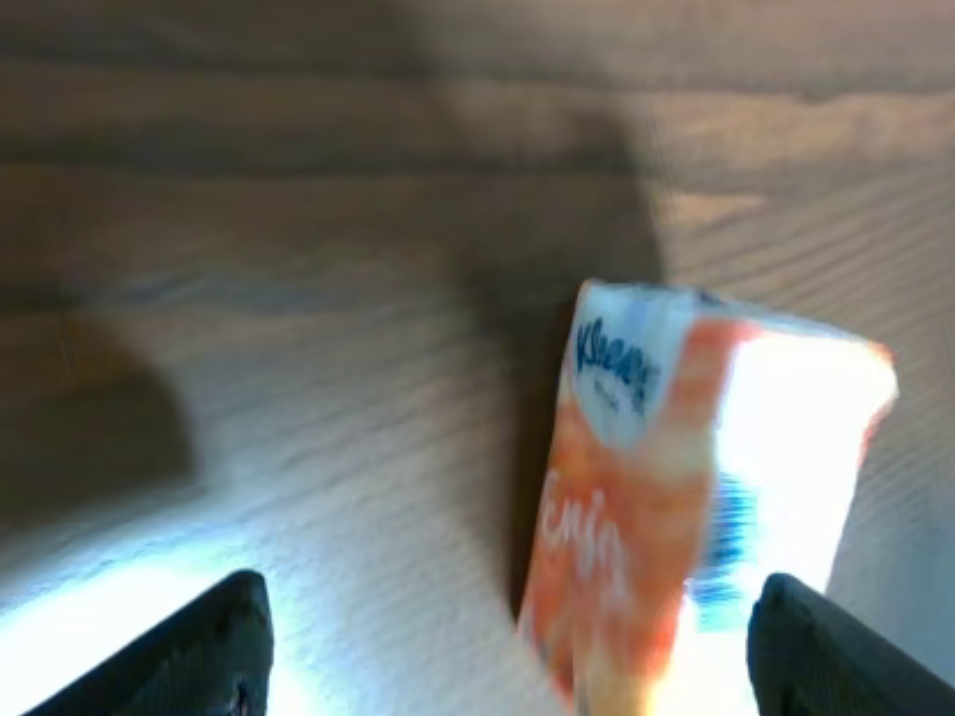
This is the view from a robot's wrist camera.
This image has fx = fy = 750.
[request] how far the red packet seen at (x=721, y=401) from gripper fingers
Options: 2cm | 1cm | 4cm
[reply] 4cm
